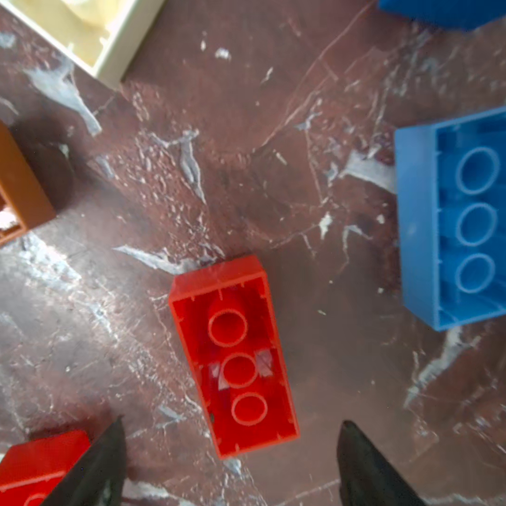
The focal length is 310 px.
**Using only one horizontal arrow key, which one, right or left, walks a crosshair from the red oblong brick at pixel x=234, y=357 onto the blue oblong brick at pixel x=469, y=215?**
right

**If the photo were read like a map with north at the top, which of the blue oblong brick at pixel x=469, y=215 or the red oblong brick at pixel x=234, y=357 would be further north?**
the blue oblong brick

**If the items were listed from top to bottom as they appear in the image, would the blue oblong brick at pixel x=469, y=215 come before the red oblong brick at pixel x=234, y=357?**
yes

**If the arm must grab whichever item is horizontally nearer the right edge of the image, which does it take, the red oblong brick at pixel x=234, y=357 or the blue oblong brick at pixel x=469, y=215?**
the blue oblong brick

